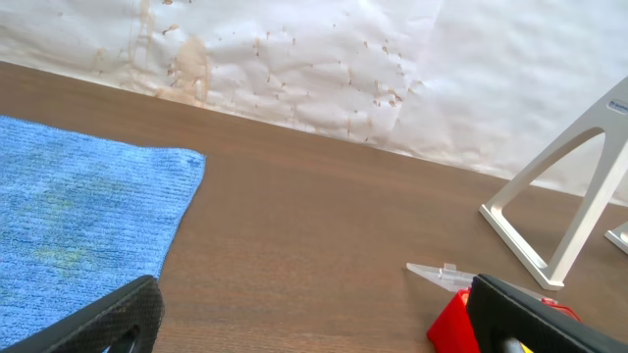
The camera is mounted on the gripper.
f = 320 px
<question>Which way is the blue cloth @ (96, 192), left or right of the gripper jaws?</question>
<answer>left</answer>
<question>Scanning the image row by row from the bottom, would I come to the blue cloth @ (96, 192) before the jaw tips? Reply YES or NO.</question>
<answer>NO</answer>
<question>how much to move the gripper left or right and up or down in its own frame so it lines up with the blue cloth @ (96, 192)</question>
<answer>23.2 cm to the left, then 8.5 cm down</answer>
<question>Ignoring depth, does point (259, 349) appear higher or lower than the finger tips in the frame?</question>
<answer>lower</answer>
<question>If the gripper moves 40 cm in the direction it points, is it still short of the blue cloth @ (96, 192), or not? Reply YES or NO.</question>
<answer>NO</answer>
